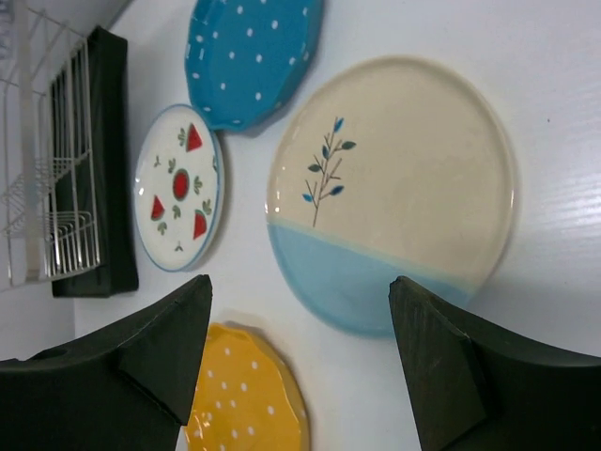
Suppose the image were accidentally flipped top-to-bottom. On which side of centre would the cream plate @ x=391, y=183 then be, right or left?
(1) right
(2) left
1
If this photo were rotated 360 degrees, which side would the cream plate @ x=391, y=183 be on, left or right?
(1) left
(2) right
2
